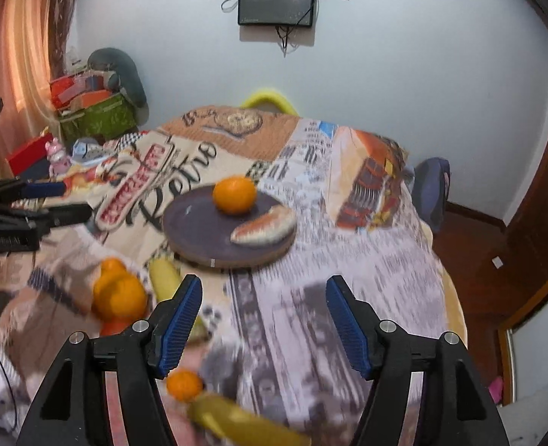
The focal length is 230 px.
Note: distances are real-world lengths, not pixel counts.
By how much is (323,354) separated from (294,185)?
30.3cm

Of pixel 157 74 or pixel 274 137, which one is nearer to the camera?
pixel 274 137

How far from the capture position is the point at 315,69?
1.06 metres

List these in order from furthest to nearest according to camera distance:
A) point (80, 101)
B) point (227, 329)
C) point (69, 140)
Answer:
point (69, 140)
point (80, 101)
point (227, 329)

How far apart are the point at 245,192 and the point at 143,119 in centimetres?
158.8

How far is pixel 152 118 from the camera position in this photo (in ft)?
4.62

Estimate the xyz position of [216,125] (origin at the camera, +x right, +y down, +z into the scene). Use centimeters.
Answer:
(-14.4, -25.0, 55.1)

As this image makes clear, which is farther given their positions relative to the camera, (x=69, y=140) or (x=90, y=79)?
(x=69, y=140)

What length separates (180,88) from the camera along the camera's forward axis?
1.24 metres

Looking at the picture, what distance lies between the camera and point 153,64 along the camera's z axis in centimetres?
113.2

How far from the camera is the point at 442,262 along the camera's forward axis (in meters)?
1.09

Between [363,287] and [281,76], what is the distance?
1228 millimetres

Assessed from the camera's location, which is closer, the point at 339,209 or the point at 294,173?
the point at 339,209

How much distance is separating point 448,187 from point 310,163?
114.9cm

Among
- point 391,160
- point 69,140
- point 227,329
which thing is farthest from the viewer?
point 69,140

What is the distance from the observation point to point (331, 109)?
1192mm

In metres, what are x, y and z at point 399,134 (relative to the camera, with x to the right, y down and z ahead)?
(0.753, -0.525, 1.183)

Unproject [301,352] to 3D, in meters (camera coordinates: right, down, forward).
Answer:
(0.029, 0.133, 0.215)

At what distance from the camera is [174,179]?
0.41m

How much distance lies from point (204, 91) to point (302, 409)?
60.04 inches

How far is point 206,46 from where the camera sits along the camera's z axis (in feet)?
3.41

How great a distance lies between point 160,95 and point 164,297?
156.0 centimetres

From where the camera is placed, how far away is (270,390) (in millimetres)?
184
